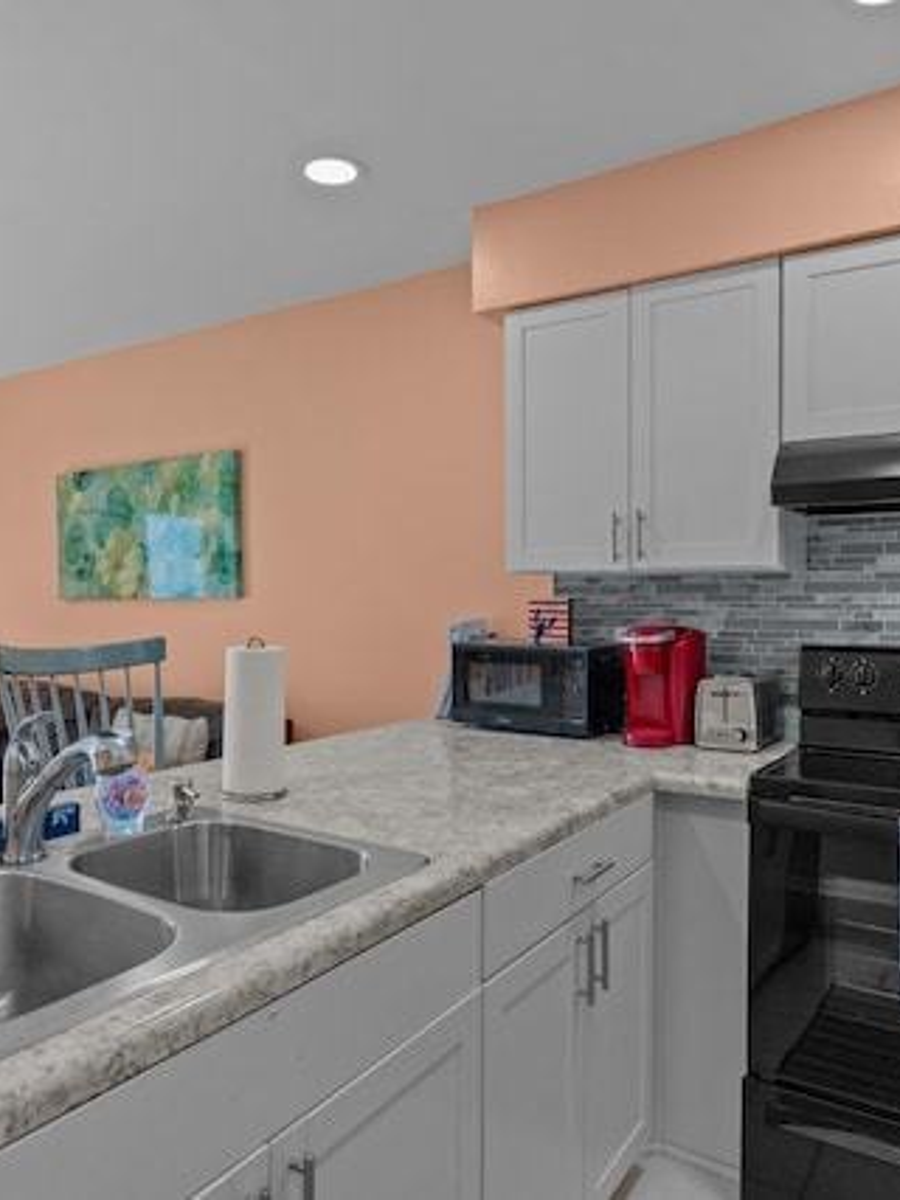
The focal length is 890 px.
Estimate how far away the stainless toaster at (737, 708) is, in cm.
220.5
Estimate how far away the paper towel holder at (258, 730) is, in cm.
165.7
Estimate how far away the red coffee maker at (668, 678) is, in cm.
227.7
